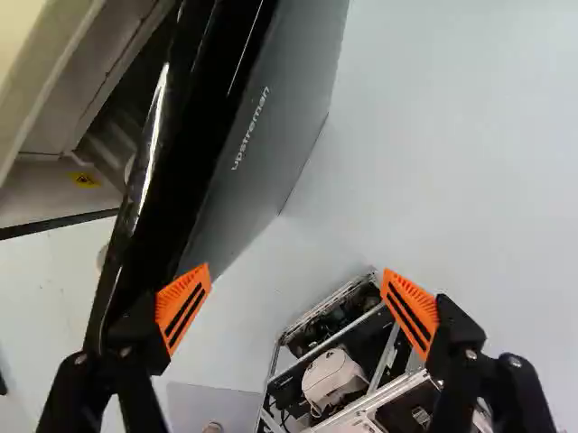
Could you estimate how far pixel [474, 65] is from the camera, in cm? 77.1 centimetres or so.
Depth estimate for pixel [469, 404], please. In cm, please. The depth is 8.2 centimetres.
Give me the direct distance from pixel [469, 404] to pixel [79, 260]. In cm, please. About 153.8 centimetres apart.
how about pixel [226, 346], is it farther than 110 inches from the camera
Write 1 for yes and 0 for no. 0
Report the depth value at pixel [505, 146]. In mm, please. Depth: 814 millimetres.
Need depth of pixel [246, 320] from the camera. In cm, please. 106.4 centimetres from the camera.
